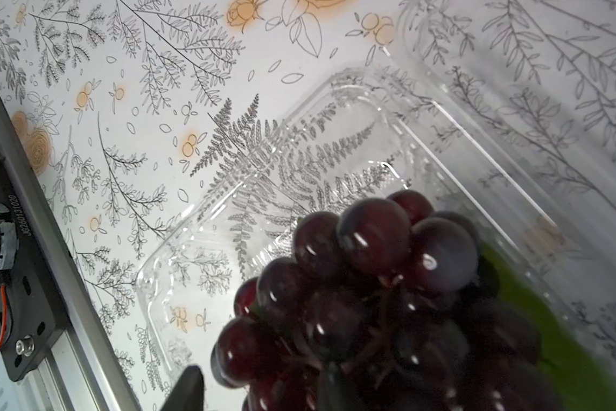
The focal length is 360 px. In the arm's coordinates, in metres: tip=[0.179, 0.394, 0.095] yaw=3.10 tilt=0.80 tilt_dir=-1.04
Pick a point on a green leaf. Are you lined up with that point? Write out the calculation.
Green leaf: pixel (594, 401)
Going straight down, the gripper lands at: (345, 327)
Error right in the picture ≈ 0.086 m
Error up in the picture ≈ -0.013 m
Picture right, in the arm's axes = (cos(yaw), sin(yaw)) = (cos(3.10), sin(3.10)) = (-0.999, 0.042)
Picture up, in the arm's axes = (-sin(yaw), cos(yaw)) = (-0.042, -0.999)
Move = error right × picture right + error up × picture up = 0.086 × (-0.999, 0.042) + (-0.013) × (-0.042, -0.999) = (-0.085, 0.017) m
Target = tip + move = (0.179, 0.394) + (-0.085, 0.017) = (0.094, 0.411) m
Length of the move = √((-0.085)² + 0.017²) = 0.087 m
Lined up (within 0.02 m)? 0.087 ≥ 0.02, so no
